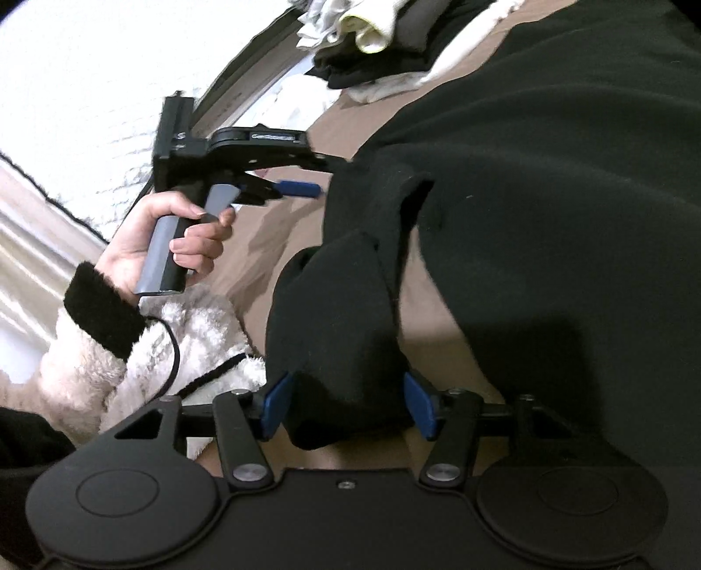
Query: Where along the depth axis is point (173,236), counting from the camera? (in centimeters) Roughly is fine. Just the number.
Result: 26
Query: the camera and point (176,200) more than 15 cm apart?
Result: yes
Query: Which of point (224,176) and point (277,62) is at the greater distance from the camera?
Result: point (277,62)
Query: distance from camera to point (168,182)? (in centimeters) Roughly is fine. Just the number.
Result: 26
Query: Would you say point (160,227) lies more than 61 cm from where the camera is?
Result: no
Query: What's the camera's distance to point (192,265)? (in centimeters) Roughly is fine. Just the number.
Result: 27
